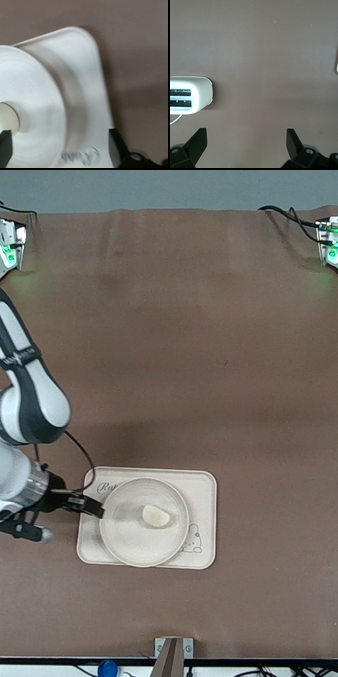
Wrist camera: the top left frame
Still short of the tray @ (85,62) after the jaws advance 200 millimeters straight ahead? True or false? false
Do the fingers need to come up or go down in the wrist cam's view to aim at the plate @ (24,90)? The gripper should go up.
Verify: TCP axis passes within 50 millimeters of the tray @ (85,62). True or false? false
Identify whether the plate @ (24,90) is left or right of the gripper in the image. Left, I think.
